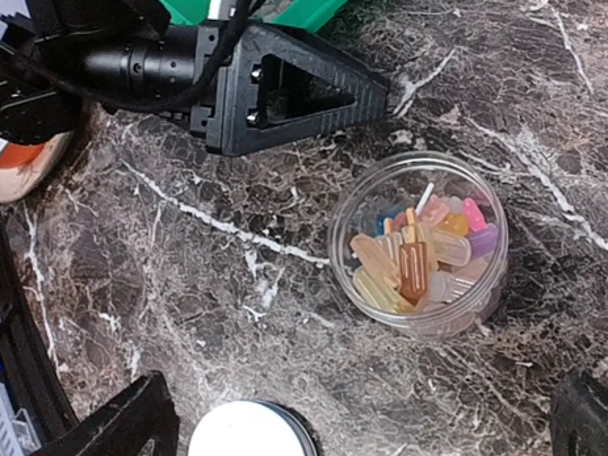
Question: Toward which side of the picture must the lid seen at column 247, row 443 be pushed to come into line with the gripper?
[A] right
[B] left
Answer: A

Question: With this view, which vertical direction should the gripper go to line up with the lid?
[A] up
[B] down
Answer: B

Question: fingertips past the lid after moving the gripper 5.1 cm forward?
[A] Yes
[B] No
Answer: B

